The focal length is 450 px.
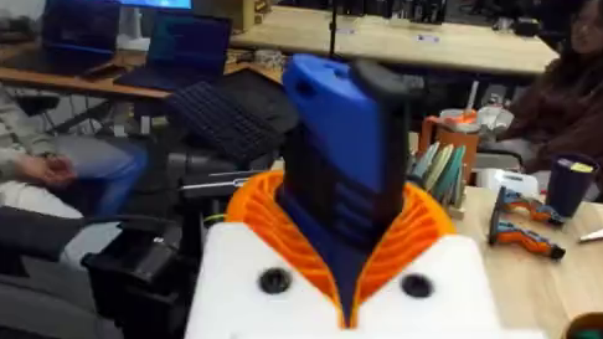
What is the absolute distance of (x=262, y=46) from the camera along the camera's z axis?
2.175 m

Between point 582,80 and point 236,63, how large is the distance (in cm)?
134.4

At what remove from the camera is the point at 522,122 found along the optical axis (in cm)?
168.8

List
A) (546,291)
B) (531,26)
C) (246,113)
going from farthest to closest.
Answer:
(531,26), (246,113), (546,291)

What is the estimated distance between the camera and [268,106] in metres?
1.239

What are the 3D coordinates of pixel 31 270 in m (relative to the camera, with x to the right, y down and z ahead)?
(-0.224, 0.084, 0.399)

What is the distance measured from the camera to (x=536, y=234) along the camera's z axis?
28.60 inches

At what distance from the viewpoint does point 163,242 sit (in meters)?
0.392

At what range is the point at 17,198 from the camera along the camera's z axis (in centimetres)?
143.0

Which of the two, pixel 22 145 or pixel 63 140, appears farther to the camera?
pixel 63 140

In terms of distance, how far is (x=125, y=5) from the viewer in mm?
2127

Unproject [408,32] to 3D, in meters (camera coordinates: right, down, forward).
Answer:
(0.597, -0.760, 2.467)

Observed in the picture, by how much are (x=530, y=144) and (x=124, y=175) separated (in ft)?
5.066

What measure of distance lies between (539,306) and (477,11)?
4796mm

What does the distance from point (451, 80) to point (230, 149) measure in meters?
1.362

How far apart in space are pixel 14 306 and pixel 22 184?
121.0 centimetres

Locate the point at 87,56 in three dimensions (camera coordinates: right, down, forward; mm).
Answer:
(-896, -477, 1976)

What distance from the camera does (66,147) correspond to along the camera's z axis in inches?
71.60

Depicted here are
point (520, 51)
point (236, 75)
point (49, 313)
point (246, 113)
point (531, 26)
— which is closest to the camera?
point (49, 313)

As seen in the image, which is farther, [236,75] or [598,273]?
[236,75]

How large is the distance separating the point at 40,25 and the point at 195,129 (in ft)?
5.485

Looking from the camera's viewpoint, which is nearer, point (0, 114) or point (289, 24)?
point (0, 114)

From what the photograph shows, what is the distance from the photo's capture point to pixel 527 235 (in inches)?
28.31
